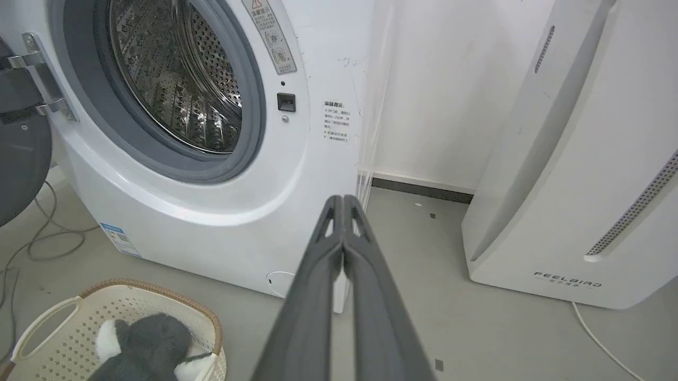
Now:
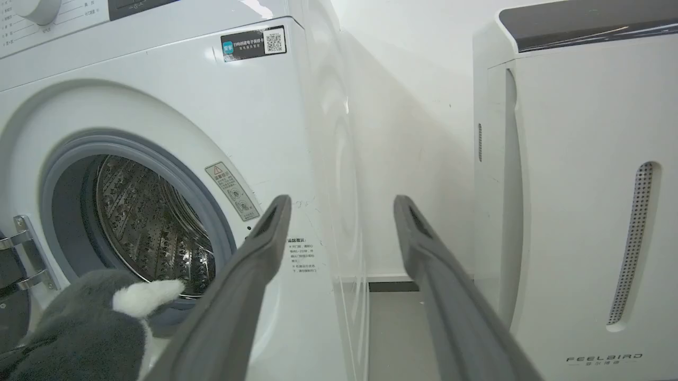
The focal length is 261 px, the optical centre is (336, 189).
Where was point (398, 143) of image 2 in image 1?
[446, 34]
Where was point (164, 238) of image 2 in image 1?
[179, 93]
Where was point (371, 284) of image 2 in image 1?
[374, 180]
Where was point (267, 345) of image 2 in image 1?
[284, 203]
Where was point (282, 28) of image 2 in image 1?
out of view
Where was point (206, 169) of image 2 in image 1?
[243, 1]
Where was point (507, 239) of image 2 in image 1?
[531, 159]
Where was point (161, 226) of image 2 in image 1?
[175, 79]
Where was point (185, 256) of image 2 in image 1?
[200, 116]
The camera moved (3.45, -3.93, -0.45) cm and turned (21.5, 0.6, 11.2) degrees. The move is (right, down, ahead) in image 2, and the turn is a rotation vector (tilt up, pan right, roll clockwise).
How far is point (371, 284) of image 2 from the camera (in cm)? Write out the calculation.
Match in image 1: (374, 180)
Lens distortion: small
With the camera's turn undone = (374, 180) rotated by (-21.5, -0.6, -11.2) degrees = (381, 273)
Parallax in y = 273 - 284 = -11 px
Pixels from centre = 273 - 189 = 84 px
Depth = (focal length · move down - pixels from centre · move ahead) / parallax = (261 · (-3.93) - 84 · (-0.45)) / (-11) = (-1025.73 - (-37.8)) / (-11) = -987.93 / (-11) = 89.8 cm
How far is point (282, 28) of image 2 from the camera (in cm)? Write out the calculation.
Match in image 1: out of view, so can't triangulate
Depth by eye ≈ 24.6 cm
